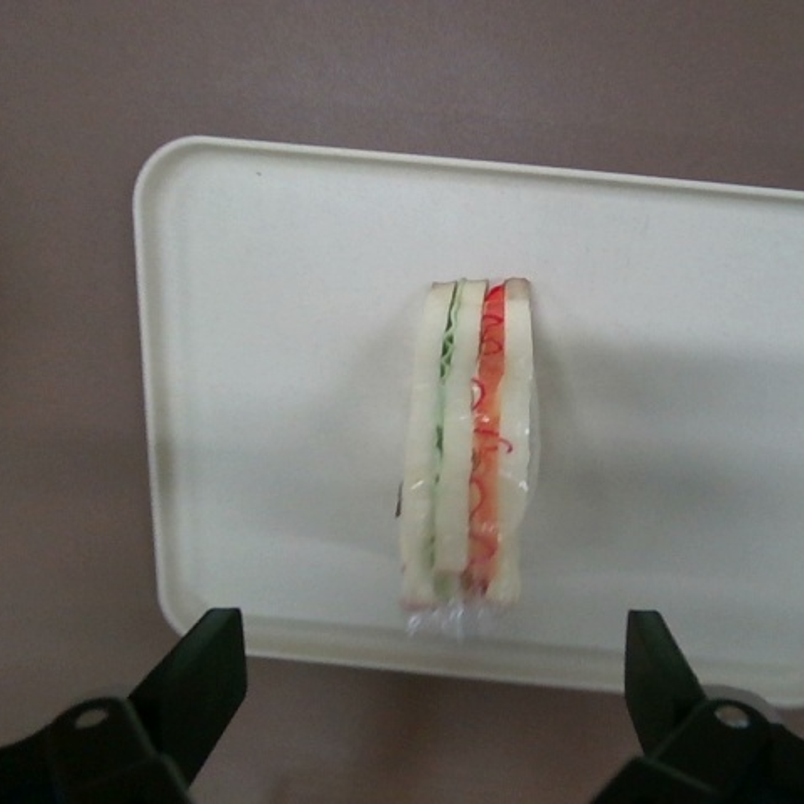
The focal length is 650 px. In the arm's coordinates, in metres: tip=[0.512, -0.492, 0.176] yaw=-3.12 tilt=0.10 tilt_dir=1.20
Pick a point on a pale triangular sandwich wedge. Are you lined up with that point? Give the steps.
Pale triangular sandwich wedge: at (464, 446)
Going straight down, the gripper lands at: (464, 488)
Offset right in the image ≈ -0.001 m
Offset up in the image ≈ 0.013 m
Image right, in the arm's axes = (cos(yaw), sin(yaw)) = (cos(-3.12), sin(-3.12)) = (-1.000, -0.022)
Image up, in the arm's axes = (-sin(yaw), cos(yaw)) = (0.022, -1.000)
Move = offset right · image right + offset up · image up = -0.001 · (-1.000, -0.022) + 0.013 · (0.022, -1.000) = (0.001, -0.013) m
Target = tip + move = (0.512, -0.492) + (0.001, -0.013) = (0.513, -0.505) m
Distance to move = √(0.001² + (-0.013)²) = 0.013 m
Lined up (within 0.02 m)? 0.013 < 0.02, so yes
